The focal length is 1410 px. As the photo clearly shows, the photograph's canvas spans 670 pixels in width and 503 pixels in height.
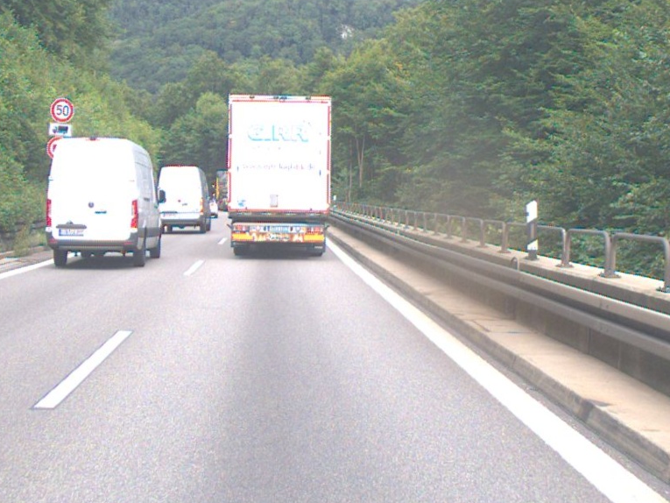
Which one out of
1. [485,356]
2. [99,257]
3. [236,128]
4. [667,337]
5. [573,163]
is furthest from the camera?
[573,163]

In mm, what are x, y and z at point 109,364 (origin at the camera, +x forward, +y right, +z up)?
(13226, -2105, -1011)

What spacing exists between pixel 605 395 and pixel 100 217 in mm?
19178

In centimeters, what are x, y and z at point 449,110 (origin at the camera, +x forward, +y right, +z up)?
(6838, 553, 648)

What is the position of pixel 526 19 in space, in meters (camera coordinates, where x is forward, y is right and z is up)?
(58.83, 7.97, 9.19)

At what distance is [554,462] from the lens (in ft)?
28.2

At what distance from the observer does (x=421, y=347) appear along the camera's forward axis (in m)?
15.2

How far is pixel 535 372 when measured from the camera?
1250 centimetres

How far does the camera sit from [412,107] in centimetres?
7128

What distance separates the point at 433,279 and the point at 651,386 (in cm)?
1376

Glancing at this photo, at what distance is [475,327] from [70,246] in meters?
13.9

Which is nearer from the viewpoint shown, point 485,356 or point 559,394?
point 559,394

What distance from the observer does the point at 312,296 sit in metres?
22.7

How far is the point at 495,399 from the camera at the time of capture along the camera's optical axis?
11266mm

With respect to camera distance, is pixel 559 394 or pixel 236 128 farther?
pixel 236 128

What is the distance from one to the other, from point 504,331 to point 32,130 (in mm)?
33514

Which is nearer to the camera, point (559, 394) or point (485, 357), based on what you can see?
point (559, 394)

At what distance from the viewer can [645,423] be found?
920 cm

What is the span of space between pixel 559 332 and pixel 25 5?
66.6 metres

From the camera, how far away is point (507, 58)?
6250 centimetres

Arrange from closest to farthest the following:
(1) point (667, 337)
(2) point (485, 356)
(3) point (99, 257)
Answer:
1. (1) point (667, 337)
2. (2) point (485, 356)
3. (3) point (99, 257)

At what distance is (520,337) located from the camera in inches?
587

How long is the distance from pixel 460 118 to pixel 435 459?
51.2 metres
